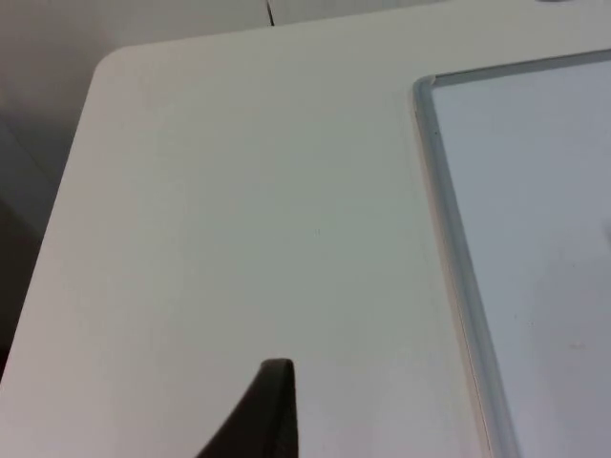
How far is it from the point at (72, 328) over to the point at (251, 247)? [meters] Just the number.
Answer:
0.156
How far is the point at (122, 22) from the point at (141, 441)? [meters] Just the number.
Answer:
0.474
How far away does the point at (51, 219) sit from the point where this was shot? [meters] Just the number.
Answer:
0.546
Checking: how far is the point at (77, 326) from the point at (51, 219)? [meters] Just the number.
Answer:
0.126
Distance of the point at (141, 441) from the lens? [meters] Just the number.
Answer:
0.409
Tell me the distance from the viewpoint to the point at (72, 328). [meters] Just the number.
Answer:
0.472
Which is more close to camera, the point at (251, 247) or the point at (428, 412)?
Answer:
point at (428, 412)
Give me the depth of the point at (77, 326). [meters] Just the number.
Answer:
0.472
